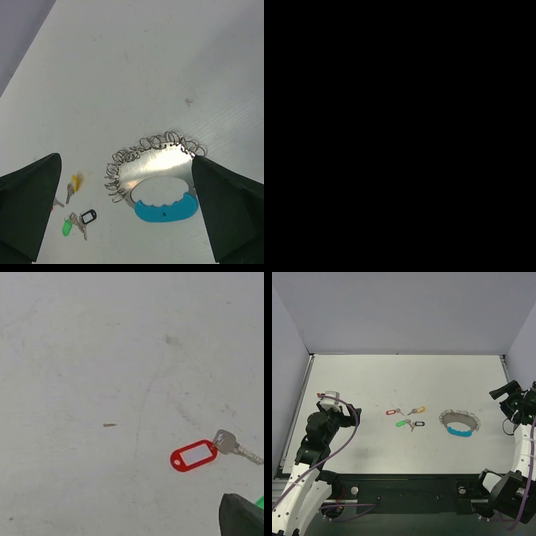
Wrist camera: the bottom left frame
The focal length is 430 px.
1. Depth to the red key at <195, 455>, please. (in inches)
15.9 inches
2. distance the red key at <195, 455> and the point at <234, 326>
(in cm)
18.0 centimeters
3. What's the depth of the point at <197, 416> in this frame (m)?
0.430 meters
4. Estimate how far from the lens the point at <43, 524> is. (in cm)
33.9 centimeters
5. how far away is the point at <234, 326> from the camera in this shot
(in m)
0.508 meters
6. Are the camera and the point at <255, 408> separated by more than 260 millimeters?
yes
